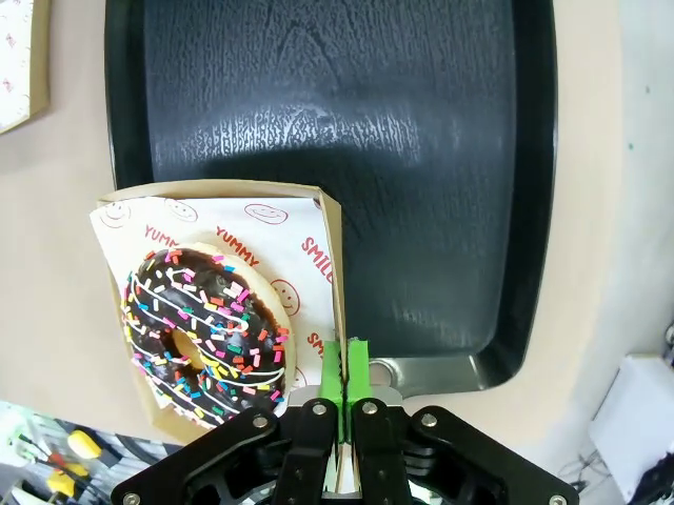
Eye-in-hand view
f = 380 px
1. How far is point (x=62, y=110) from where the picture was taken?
231 millimeters
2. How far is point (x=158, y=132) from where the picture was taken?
232 millimeters
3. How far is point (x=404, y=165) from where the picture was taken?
237 millimeters
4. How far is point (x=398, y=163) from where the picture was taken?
237 millimeters
